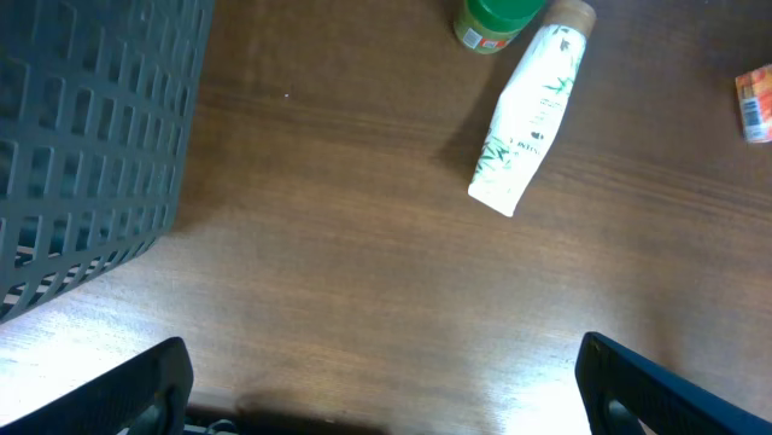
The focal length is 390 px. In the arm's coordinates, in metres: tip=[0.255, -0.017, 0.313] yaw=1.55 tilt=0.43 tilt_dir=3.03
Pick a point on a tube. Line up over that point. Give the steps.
Tube: pixel (528, 112)
Going straight down, the gripper lands at: (373, 242)
Offset right in the picture ≈ 0.153 m
Offset up in the picture ≈ 0.132 m
Picture right, in the arm's axes = (cos(yaw), sin(yaw)) = (cos(1.55), sin(1.55)) = (0.021, 1.000)
Picture up, in the arm's axes = (-sin(yaw), cos(yaw)) = (-1.000, 0.021)
Move = offset right * picture right + offset up * picture up = 0.153 * (0.021, 1.000) + 0.132 * (-1.000, 0.021) = (-0.129, 0.156) m
Goal = tip + move = (0.255, -0.017) + (-0.129, 0.156) = (0.126, 0.139) m
Length of the move = sqrt((-0.129)^2 + 0.156^2) = 0.202 m
Lined up before moving (within 0.02 m)? 0.202 >= 0.02, so no
